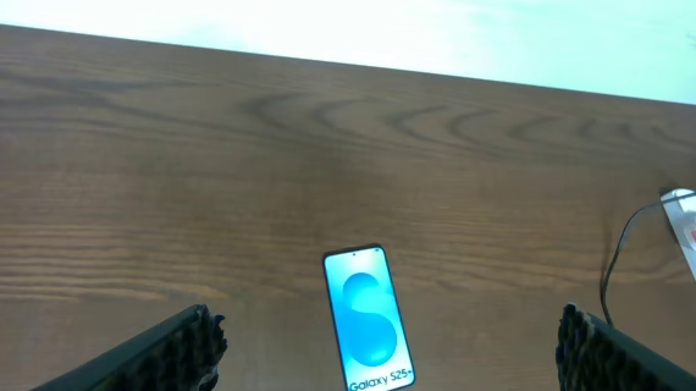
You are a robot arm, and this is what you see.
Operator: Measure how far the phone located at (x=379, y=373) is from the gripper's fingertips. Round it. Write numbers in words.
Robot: Fourteen inches
